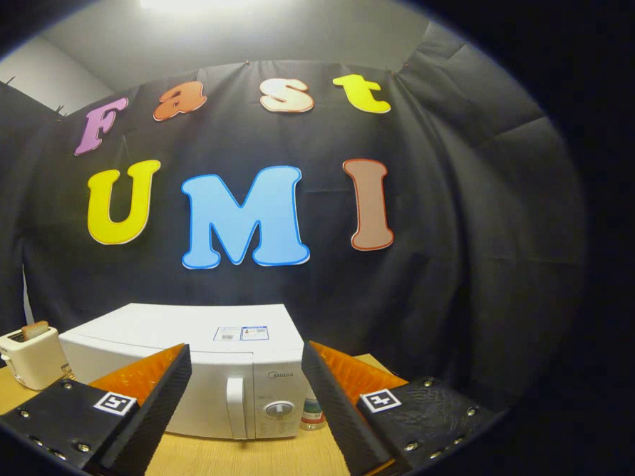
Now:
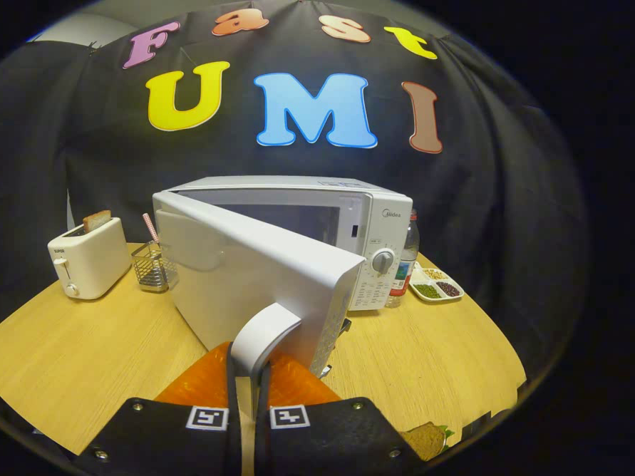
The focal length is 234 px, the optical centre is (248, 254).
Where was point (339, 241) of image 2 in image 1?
[228, 396]
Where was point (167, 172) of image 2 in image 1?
[105, 287]
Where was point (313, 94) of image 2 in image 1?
[240, 201]
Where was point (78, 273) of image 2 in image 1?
[21, 369]
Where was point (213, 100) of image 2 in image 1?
[142, 211]
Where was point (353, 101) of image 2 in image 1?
[283, 204]
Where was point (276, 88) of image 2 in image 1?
[202, 197]
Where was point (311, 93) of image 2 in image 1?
[238, 201]
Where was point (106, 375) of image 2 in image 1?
out of view
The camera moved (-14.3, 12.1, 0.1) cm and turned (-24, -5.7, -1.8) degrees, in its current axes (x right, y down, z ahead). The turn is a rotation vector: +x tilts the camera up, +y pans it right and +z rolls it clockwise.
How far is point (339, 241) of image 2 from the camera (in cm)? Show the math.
In image 1: (228, 396)
Lens distortion: too large to triangulate
Depth by eye ~ 34.3 cm
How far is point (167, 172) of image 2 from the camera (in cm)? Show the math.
In image 1: (105, 287)
Lens distortion: too large to triangulate
Depth by eye ~ 69.0 cm
